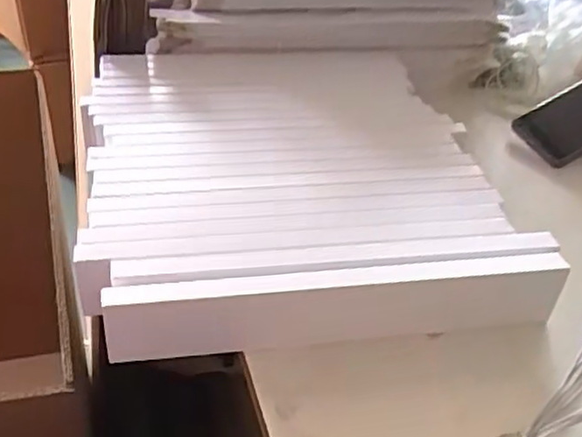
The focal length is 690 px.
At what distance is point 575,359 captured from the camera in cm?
45.8

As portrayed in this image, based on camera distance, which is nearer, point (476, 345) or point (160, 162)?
point (476, 345)

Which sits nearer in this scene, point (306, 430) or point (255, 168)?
point (306, 430)

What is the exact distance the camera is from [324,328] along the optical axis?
0.456m

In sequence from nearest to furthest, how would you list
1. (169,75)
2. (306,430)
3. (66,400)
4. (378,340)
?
(306,430)
(378,340)
(169,75)
(66,400)

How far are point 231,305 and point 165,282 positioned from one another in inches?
1.75

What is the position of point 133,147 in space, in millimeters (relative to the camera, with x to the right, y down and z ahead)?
(-129, -58, 561)

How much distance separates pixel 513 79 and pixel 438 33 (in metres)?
0.110

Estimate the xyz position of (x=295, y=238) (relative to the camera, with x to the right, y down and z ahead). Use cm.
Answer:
(0.3, 1.4, 47.2)

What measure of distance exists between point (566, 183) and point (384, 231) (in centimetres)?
26.2

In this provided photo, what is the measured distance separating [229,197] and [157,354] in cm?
13.3

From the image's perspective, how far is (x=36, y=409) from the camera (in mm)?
1177

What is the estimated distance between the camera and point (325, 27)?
73.1 centimetres

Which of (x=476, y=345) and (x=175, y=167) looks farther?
(x=175, y=167)

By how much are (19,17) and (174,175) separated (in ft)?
6.024

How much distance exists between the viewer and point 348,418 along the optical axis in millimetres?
427

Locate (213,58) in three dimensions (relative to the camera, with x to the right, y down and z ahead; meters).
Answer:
(-0.081, -0.164, 0.718)

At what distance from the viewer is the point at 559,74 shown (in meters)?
0.763

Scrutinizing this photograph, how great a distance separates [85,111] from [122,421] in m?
0.747

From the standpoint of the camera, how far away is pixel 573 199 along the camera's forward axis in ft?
2.095

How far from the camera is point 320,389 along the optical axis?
0.443 metres

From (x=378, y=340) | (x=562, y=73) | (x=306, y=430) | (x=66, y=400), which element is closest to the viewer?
(x=306, y=430)

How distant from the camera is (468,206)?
0.518m
